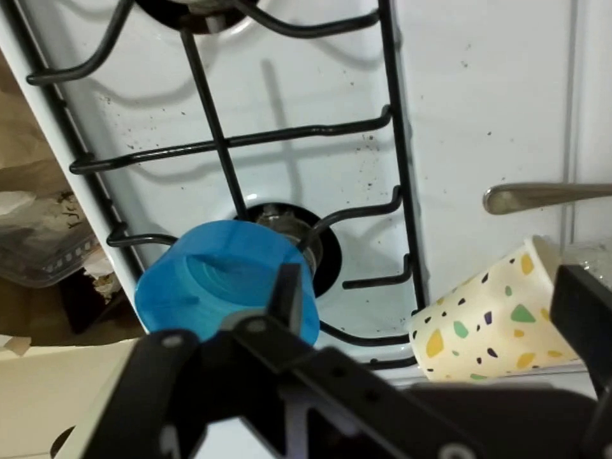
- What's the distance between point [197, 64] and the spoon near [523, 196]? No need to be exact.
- From point [197, 64] to the spoon near [523, 196] it is 23 centimetres.
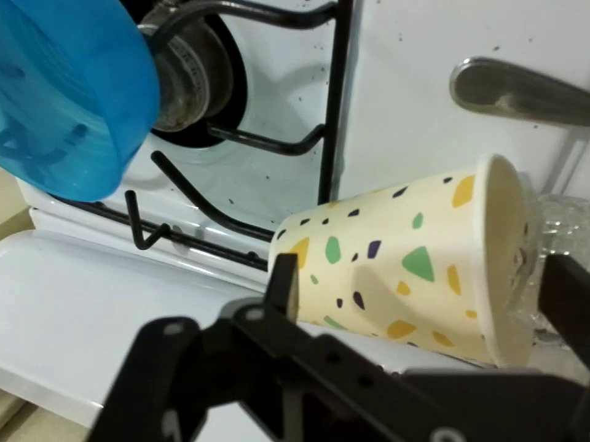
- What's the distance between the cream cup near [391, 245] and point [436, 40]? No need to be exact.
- From the cream cup near [391, 245] to point [436, 40] it is 9 centimetres.
